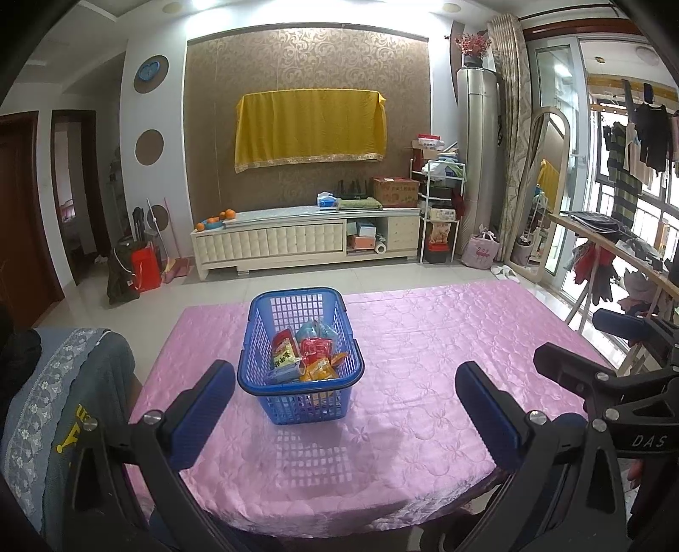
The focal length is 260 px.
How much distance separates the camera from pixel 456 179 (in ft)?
5.600

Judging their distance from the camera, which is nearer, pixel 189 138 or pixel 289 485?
pixel 289 485

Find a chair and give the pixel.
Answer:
(63, 403)

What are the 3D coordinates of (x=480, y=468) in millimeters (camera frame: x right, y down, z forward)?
(213, 287, 289)

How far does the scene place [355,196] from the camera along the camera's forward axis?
6.293 ft

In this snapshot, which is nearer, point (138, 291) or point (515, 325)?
point (515, 325)

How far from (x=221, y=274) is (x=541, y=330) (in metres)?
1.953

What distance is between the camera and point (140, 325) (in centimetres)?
126.0

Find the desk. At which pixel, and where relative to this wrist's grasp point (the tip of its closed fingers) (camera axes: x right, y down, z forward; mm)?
[425,339], offset (192, 94, 453)

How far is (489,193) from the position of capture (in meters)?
1.792

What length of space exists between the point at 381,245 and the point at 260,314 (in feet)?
4.994

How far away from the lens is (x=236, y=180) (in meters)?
1.794

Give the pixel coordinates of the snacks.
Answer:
(304, 354)

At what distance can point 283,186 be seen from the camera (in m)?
1.889

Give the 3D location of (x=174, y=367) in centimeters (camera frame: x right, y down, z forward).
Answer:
(-38.0, 18.8, 47.4)

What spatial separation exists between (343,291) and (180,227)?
1.465m

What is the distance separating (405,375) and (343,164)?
1.797 metres

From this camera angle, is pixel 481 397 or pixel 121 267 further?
pixel 121 267

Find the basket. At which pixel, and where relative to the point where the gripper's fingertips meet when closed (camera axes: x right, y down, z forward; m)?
(296, 403), offset (-0.067, 0.134, 0.210)

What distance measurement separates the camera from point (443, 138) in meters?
1.868

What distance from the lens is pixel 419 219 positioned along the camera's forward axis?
1869mm
